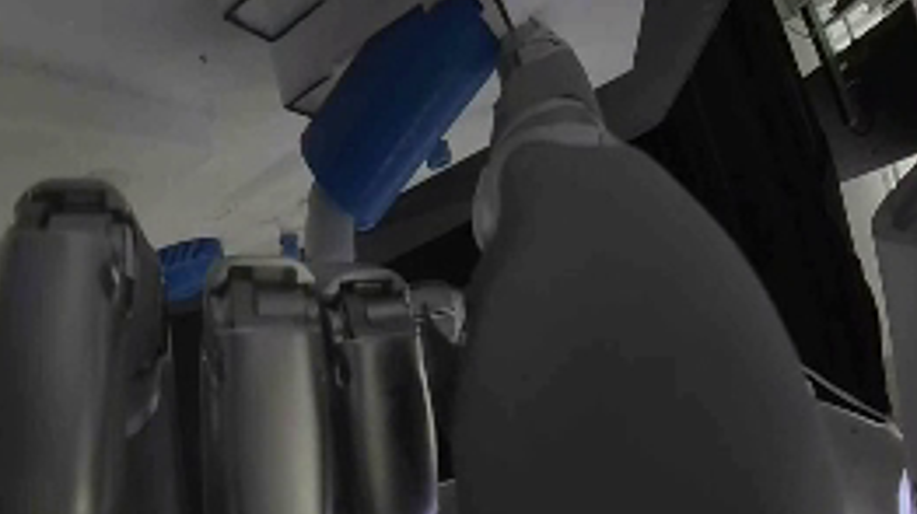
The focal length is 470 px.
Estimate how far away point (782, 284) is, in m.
1.18
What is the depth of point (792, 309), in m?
1.16
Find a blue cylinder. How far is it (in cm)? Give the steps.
Pixel: (414, 78)
Endpoints: (350, 63), (443, 132)
Apparent span = √((443 - 350)² + (132 - 63)²) = 116 px
True span ≈ 2.9 cm
Depth = focal length · true span / apparent span = 470 · 2.9 / 116 = 11.8 cm
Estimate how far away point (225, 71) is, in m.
0.14
